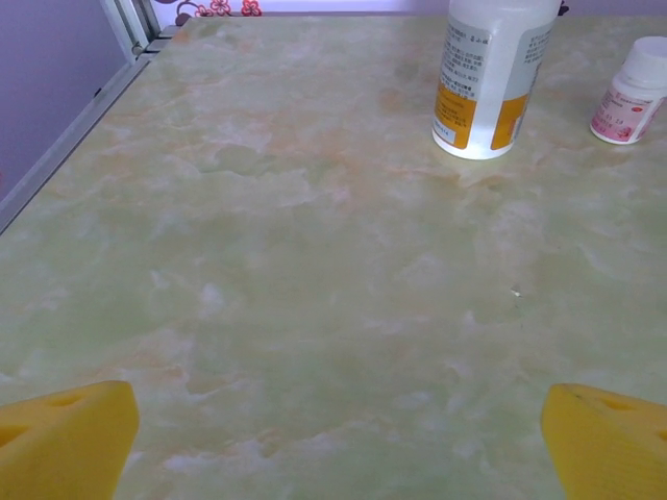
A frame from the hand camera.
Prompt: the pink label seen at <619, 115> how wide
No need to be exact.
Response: 1 inch.

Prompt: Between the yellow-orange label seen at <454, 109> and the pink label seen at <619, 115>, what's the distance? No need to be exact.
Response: 4 inches.

